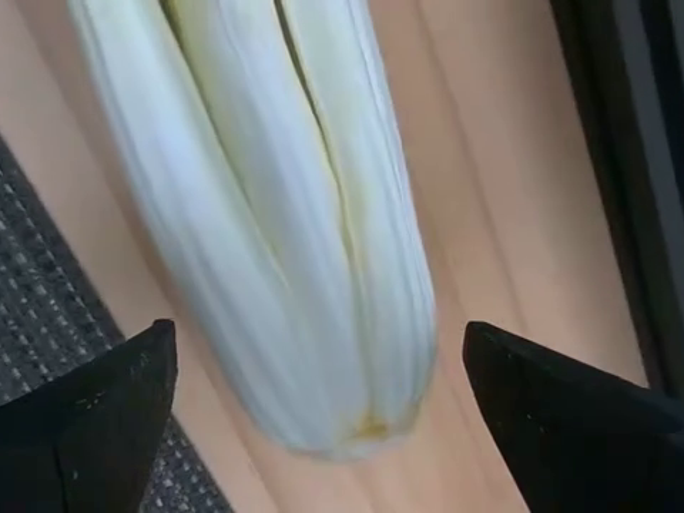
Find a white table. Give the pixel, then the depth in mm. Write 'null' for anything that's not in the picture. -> null
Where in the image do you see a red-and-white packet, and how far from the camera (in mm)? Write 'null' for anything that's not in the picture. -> null
